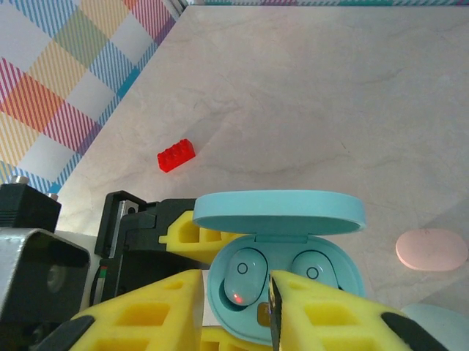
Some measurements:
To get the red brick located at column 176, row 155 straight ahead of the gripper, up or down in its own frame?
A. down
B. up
A

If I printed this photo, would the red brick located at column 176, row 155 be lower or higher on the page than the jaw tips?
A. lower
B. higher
B

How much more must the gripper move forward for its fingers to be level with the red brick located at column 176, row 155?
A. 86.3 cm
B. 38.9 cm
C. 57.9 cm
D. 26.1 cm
B

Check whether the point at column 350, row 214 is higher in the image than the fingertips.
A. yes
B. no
A

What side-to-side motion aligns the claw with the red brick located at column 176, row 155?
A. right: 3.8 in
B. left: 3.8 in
B

